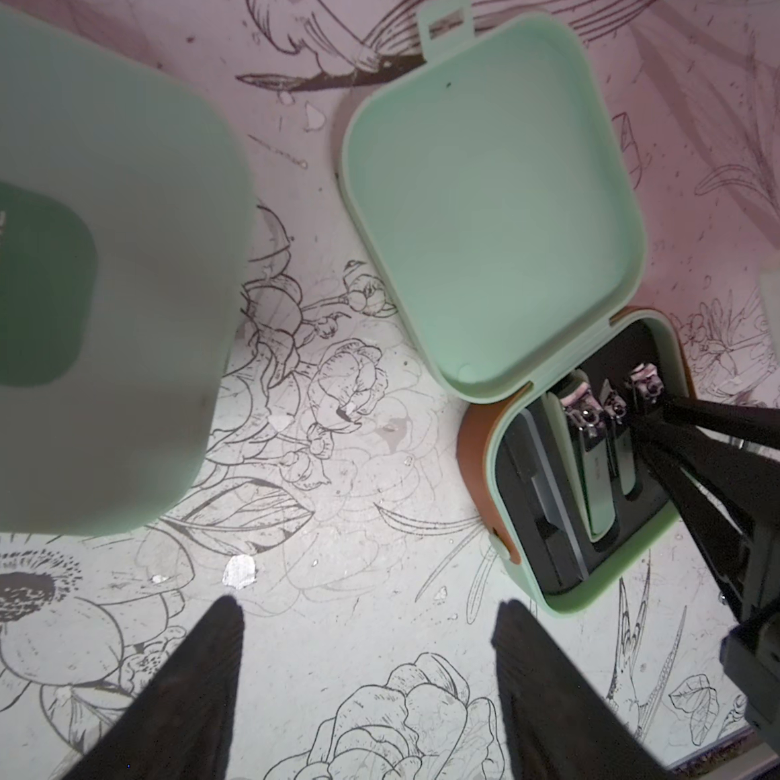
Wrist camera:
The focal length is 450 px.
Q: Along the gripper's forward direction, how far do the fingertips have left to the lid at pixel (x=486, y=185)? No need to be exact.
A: 5 inches.
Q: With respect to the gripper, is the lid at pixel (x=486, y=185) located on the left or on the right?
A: Right.
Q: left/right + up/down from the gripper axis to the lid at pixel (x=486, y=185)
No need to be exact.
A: 2 inches right, 3 inches up.
